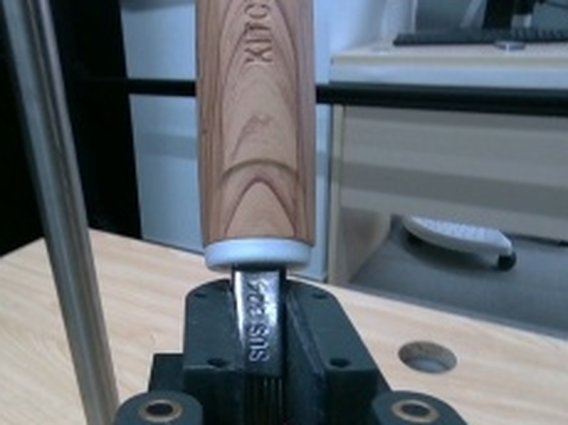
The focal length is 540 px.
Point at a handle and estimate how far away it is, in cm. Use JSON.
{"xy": [253, 25], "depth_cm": 9.9}
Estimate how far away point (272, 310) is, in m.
0.101
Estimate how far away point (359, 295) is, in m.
0.585
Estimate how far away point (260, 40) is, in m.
0.099
